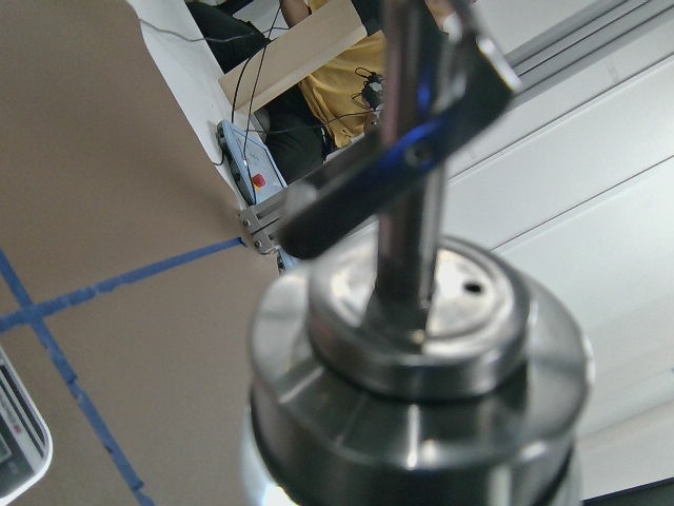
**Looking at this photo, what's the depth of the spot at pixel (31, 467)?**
Its depth is about 24 centimetres.

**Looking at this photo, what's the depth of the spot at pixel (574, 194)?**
Its depth is about 238 centimetres.

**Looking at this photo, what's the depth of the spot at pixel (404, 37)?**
Its depth is about 10 centimetres.

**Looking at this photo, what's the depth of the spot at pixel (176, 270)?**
Its depth is about 48 centimetres.

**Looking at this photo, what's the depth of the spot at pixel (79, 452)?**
Its depth is about 29 centimetres.

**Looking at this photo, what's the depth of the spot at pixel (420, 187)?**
Its depth is about 11 centimetres.

